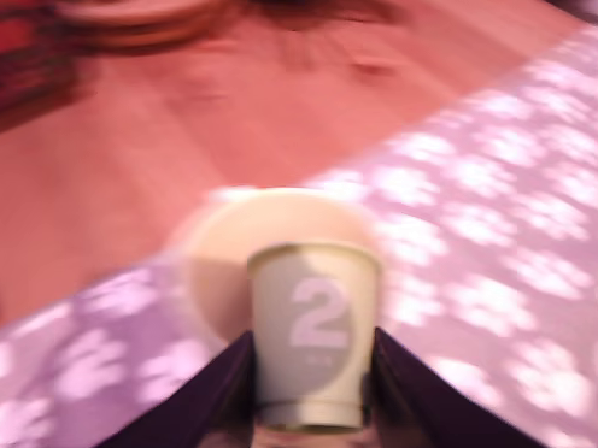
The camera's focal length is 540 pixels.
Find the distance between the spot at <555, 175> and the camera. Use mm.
343
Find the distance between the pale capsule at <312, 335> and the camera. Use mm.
110
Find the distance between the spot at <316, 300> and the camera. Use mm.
112
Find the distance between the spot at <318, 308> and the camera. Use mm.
112
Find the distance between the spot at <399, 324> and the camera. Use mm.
269
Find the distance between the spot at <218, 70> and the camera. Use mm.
432
